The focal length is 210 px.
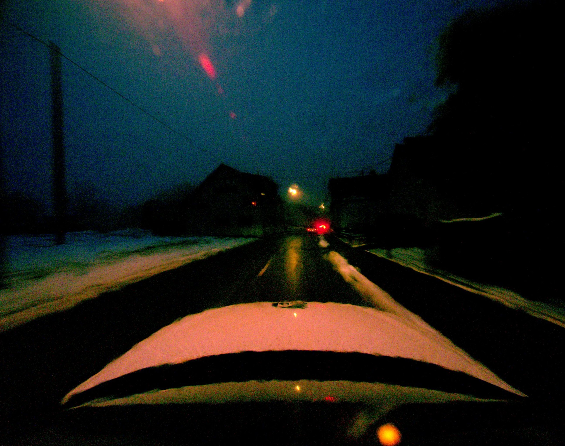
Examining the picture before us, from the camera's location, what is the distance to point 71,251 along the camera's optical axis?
799 cm

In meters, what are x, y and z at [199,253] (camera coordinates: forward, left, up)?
(10.17, 4.16, -1.50)

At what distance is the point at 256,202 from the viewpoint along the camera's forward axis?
28838mm

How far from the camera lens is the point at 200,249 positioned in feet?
37.4

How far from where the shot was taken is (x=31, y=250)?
8.89 metres

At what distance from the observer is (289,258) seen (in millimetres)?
9264

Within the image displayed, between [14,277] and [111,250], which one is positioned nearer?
[14,277]

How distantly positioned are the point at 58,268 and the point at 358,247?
1191 centimetres

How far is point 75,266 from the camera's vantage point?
19.7 ft

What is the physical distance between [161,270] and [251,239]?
13088mm

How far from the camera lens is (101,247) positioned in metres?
9.26

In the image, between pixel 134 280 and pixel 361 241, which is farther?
pixel 361 241

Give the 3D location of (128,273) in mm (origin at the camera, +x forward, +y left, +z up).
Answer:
(5936, 4438, -1445)

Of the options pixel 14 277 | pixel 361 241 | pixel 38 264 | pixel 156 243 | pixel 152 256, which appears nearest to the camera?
pixel 14 277

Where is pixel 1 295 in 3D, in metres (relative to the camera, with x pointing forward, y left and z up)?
(4.02, 5.42, -1.38)

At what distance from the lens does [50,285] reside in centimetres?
462

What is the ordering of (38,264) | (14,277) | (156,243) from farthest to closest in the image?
(156,243) > (38,264) > (14,277)

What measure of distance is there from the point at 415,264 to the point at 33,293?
9.23 meters

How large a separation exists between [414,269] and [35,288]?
9097 mm

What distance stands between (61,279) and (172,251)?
452 cm

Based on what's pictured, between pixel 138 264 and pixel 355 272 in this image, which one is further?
pixel 138 264

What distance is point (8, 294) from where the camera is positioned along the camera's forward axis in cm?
404

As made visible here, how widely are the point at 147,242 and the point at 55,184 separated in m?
6.31
